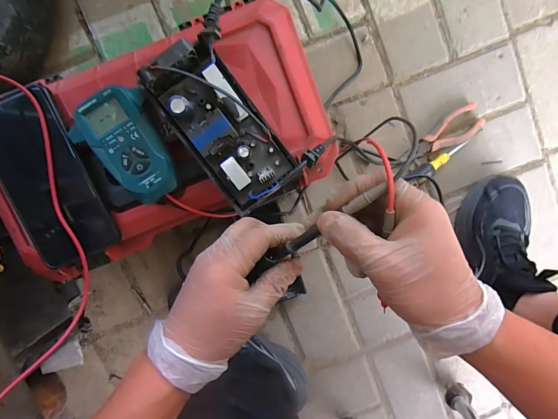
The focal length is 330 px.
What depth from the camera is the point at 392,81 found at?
51.8cm

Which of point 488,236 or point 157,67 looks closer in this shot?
point 157,67

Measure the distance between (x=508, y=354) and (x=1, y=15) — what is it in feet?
1.995

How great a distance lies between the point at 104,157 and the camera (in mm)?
301

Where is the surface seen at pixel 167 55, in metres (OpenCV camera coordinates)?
(-0.091, -0.125, 0.266)

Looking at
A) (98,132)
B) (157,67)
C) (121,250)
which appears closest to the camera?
(157,67)

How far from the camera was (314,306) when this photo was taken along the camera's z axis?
1.767ft

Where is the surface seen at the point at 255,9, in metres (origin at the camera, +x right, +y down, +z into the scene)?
(-0.023, -0.199, 0.327)

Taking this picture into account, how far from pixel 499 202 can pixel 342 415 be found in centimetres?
43.5

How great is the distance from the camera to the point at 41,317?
457 millimetres

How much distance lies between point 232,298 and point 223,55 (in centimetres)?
23.4

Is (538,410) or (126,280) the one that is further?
(126,280)

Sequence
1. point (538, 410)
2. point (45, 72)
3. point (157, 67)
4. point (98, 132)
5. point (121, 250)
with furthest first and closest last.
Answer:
point (45, 72) → point (121, 250) → point (98, 132) → point (157, 67) → point (538, 410)

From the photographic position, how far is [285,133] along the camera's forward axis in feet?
1.094

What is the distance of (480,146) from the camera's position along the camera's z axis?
53.5 cm

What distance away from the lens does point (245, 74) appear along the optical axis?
0.328m

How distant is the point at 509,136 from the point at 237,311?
1.763ft

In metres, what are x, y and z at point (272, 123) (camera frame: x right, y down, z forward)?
(-0.007, -0.087, 0.331)

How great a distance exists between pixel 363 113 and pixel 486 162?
22.2cm

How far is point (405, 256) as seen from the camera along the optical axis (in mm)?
203

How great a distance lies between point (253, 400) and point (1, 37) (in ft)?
1.695

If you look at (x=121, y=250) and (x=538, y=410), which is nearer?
(x=538, y=410)

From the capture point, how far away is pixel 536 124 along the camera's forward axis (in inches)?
21.08
